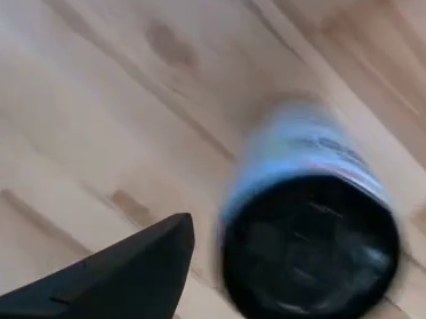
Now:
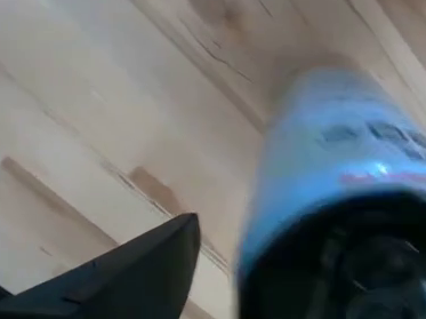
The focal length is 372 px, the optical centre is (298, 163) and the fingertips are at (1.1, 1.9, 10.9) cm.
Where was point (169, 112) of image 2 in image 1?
[142, 142]
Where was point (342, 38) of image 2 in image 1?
[281, 70]
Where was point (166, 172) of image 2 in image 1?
[143, 193]
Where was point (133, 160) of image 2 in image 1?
[113, 185]
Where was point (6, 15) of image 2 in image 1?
[1, 68]
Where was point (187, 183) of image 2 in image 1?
[162, 203]
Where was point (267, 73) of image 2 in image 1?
[222, 103]
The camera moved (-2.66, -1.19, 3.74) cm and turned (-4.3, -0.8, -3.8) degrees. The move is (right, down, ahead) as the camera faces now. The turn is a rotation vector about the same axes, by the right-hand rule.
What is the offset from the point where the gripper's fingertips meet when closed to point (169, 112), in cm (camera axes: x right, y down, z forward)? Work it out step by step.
Same point in image 1: (142, 142)
Lens distortion: small
Without the rotation = (142, 142) rotated by (4.3, 0.8, 3.8) degrees = (149, 104)
Disparity in x = 149 - 169 = -20 px
Pixels from centre = 149 - 298 = -149 px
Depth = (focal length * move right - pixels from centre * move ahead) / disparity = (372 * (-2.66) - (-149) * 3.74) / (-20) = (-989.52 - (-557.26)) / (-20) = -432.26 / (-20) = 21.6 cm
Right of the camera = (x - centre x) * depth / focal length = (169 - 298) * 21.6 / 372 = -7.5 cm
Down from the camera = (y - centre y) * depth / focal length = (112 - 163) * 21.6 / 372 = -3.0 cm
Offset = (right, down, depth) - fingertips = (-7.5, -3.0, 21.6) - (1.1, 1.9, 10.9) = (-8.6, -4.9, 10.7) cm
Is that point where the fingertips would close? no
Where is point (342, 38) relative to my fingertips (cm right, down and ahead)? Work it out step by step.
Same point in image 1: (281, 70)
Lens distortion: small
Without the rotation = (281, 70) rotated by (4.3, 0.8, 3.8) degrees = (293, 39)
Disparity in x = 293 - 342 = -49 px
Pixels from centre = 293 - 298 = -5 px
Depth = (focal length * move right - pixels from centre * move ahead) / disparity = (372 * (-2.66) - (-5) * 3.74) / (-49) = (-989.52 - (-18.7)) / (-49) = -970.82 / (-49) = 19.8 cm
Right of the camera = (x - centre x) * depth / focal length = (342 - 298) * 19.8 / 372 = 2.3 cm
Down from the camera = (y - centre y) * depth / focal length = (38 - 163) * 19.8 / 372 = -6.7 cm
Offset = (right, down, depth) - fingertips = (2.3, -6.7, 19.8) - (1.1, 1.9, 10.9) = (1.2, -8.6, 8.9) cm
Is that point where the fingertips would close? no
